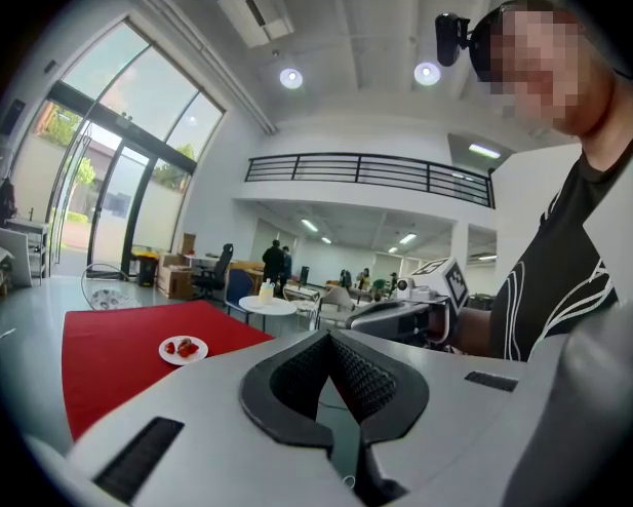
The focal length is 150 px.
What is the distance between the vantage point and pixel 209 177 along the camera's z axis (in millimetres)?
2956

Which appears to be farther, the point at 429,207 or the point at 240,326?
the point at 429,207

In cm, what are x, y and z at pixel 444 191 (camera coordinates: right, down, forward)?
(253.3, -125.1, 242.1)

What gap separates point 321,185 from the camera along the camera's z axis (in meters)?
3.040

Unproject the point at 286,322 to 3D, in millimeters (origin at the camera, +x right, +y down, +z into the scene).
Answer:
(-497, 1141, 2427)

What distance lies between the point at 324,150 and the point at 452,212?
10.118ft

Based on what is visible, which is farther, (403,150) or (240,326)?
(403,150)

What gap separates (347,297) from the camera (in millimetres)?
2289

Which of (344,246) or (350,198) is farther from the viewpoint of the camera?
(344,246)

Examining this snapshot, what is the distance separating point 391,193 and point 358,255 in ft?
11.952

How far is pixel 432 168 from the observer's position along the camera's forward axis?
98.82 inches

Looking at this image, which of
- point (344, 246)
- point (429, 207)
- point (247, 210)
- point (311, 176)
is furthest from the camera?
point (344, 246)

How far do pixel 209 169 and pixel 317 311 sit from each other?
369.5 cm

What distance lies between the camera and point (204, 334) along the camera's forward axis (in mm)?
480

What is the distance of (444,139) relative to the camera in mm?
2462

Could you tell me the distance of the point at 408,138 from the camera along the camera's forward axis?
107.87 inches

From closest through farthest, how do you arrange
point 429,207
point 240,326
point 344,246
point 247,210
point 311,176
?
point 240,326 < point 429,207 < point 311,176 < point 247,210 < point 344,246

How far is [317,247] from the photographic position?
6.624 m

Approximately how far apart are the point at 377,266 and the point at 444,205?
3.899 m

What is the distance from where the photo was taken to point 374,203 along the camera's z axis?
2678mm

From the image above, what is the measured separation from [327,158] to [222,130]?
264.1 centimetres

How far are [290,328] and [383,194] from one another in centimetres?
282.2

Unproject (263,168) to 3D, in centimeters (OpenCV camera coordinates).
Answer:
(-143.1, -224.5, 375.6)
